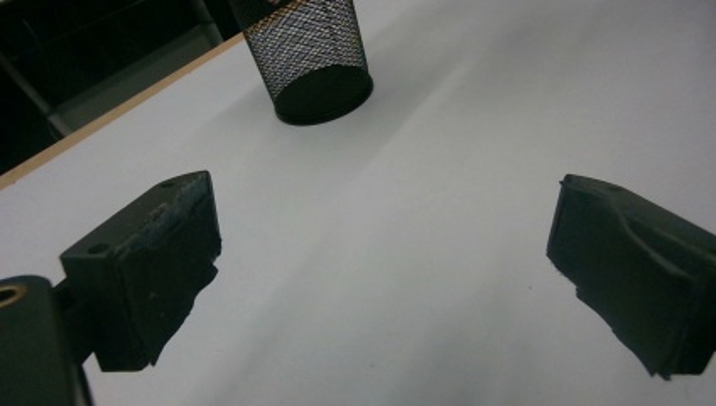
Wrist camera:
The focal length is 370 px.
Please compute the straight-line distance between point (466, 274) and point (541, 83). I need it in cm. 16.3 centimeters
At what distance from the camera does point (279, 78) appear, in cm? 26.4 centimeters
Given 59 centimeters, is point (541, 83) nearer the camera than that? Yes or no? yes
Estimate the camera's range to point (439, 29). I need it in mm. 348 millimeters
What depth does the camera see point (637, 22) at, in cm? 27.7 centimeters
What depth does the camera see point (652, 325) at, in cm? 6.5 centimeters
